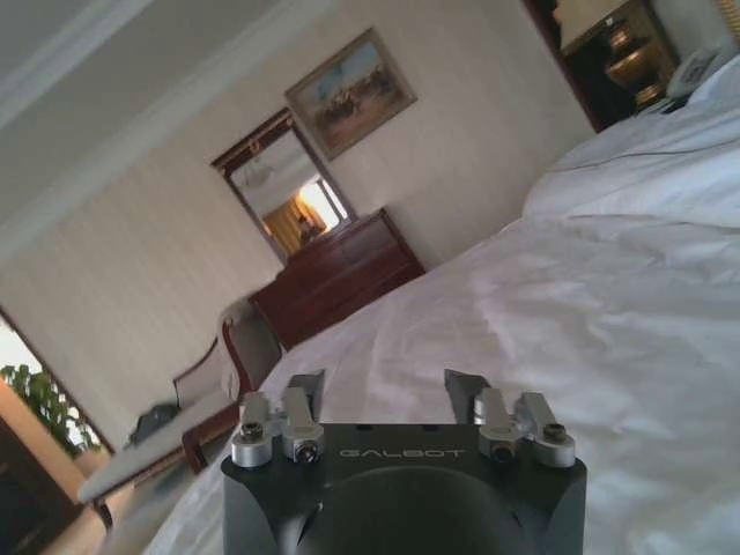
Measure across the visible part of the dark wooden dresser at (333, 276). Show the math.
True size ≈ 112.5 cm
Edge pixels: (263, 316), (401, 238)
Apparent size = sqrt((401 - 263)^2 + (316 - 238)^2) = 159 px
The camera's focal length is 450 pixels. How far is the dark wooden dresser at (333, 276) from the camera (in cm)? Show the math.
Distance from the camera = focal length * true size / apparent size = 450 * 112.5 / 159 = 318.4 cm
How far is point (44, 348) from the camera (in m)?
3.931
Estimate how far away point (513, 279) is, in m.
0.910
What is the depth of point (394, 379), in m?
0.845
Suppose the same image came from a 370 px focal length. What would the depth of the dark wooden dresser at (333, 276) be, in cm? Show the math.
Distance from the camera = focal length * true size / apparent size = 370 * 112.5 / 159 = 261.8 cm
